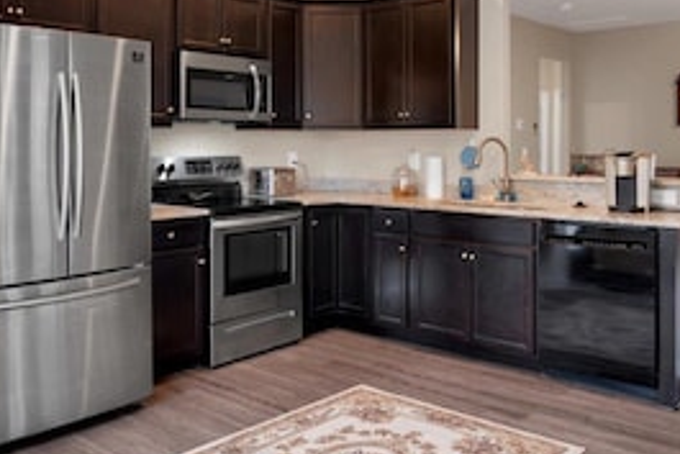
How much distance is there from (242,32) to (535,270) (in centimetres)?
247

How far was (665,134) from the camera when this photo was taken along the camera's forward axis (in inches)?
360

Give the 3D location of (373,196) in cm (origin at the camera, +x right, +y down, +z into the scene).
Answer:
(23, -25, 525)

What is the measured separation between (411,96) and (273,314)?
5.98ft

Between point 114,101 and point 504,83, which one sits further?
point 504,83

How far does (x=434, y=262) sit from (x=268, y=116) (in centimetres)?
154

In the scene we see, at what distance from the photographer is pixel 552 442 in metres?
3.46

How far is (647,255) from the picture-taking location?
3938mm

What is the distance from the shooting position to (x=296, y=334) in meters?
4.86

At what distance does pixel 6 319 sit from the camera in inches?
121

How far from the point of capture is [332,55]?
5.34 metres

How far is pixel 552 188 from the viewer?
476cm

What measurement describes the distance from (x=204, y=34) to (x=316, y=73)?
1078 millimetres

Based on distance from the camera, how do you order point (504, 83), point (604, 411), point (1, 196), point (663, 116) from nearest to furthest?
point (1, 196)
point (604, 411)
point (504, 83)
point (663, 116)

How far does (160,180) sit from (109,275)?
1.32 metres

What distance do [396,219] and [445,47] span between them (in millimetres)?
1243

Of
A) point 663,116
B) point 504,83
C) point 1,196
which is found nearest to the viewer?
point 1,196

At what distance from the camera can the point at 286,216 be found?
4.69 meters

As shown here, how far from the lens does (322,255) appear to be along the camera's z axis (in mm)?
5101

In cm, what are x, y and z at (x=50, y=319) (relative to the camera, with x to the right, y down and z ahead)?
(-131, 40, 323)

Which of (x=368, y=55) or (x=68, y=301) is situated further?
(x=368, y=55)

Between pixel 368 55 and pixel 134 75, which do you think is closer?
pixel 134 75

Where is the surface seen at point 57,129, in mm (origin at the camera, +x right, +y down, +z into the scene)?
(-1289, -450, 3157)
